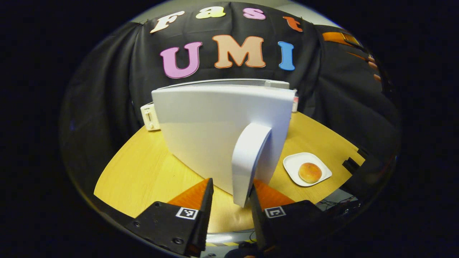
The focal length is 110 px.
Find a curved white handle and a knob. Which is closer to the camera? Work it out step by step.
Curved white handle: pixel (247, 161), depth ~ 8.5 cm
Knob: pixel (151, 126), depth ~ 52.2 cm
Comparison: 8.5 < 52.2
Closer to the camera: curved white handle
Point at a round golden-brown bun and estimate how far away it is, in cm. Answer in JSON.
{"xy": [310, 172], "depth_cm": 23.0}
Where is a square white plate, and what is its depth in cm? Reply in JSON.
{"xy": [292, 166], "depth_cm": 29.1}
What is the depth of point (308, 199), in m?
0.182
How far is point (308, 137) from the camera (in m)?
0.436
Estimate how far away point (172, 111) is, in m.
0.196
